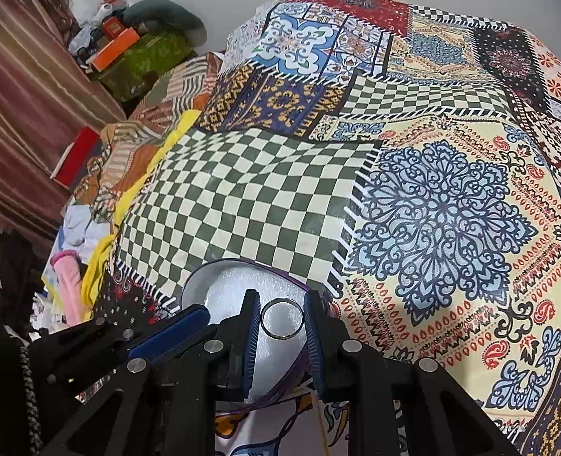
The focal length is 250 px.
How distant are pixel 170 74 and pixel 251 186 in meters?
0.92

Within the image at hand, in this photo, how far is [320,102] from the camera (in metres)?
0.27

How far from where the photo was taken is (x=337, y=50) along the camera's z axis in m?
0.29

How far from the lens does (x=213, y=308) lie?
159mm

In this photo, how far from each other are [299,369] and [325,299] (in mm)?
50

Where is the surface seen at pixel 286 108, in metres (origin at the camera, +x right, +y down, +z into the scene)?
(0.007, -0.140, 0.273)

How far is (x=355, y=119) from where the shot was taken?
0.795 feet

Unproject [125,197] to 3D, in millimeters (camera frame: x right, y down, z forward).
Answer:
(-248, -52, 346)

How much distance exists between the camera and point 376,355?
0.230 ft

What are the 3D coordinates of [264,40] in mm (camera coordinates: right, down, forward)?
(-23, -280, 298)

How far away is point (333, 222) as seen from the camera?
166 millimetres

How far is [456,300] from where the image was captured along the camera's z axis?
0.368 feet

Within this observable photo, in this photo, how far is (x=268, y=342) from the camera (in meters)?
0.14

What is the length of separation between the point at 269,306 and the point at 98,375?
113 mm

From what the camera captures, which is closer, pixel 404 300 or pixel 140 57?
pixel 404 300

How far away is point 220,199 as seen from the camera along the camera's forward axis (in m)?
0.21

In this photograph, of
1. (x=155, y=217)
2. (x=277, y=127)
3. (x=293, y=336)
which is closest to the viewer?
(x=293, y=336)

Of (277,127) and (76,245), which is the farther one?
(76,245)

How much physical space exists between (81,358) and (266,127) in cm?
25.5

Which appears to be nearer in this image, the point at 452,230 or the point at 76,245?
the point at 452,230

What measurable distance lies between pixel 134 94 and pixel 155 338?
62.86 inches

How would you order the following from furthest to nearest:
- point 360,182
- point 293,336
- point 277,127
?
point 277,127 → point 360,182 → point 293,336

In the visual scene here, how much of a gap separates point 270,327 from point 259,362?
22 millimetres
